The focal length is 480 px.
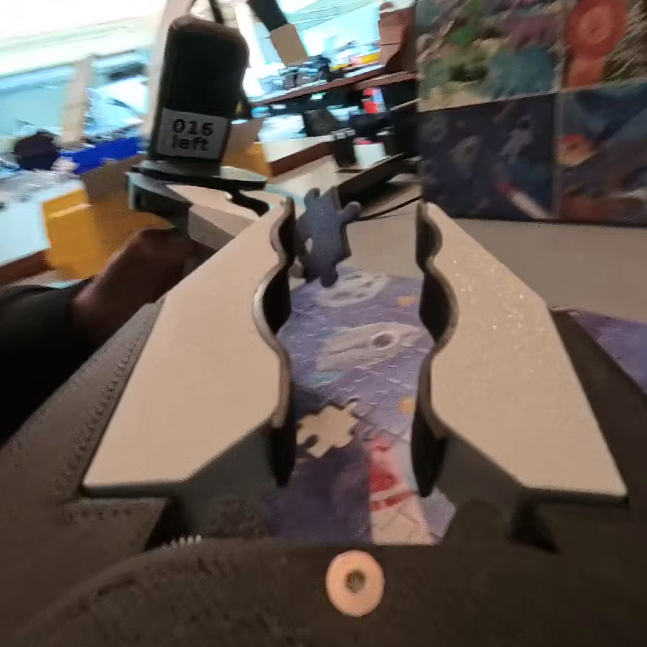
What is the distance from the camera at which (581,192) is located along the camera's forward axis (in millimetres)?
376

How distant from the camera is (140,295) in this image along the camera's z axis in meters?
0.30

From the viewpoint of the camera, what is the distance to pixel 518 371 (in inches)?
3.11

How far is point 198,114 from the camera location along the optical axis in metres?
0.28

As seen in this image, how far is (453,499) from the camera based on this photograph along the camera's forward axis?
79 millimetres

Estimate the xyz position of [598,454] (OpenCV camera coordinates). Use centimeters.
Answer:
(3.8, 1.7, 6.8)

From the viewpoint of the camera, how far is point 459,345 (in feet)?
0.28

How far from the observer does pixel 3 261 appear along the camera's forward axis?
77.7 centimetres

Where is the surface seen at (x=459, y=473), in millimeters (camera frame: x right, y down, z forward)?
(20, 21, 74)

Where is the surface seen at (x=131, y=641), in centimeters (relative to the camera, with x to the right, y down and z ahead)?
(-1.8, 2.9, 5.3)

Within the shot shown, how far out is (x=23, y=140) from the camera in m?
2.48

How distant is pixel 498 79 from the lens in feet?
1.31

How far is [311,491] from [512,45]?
39.1 centimetres
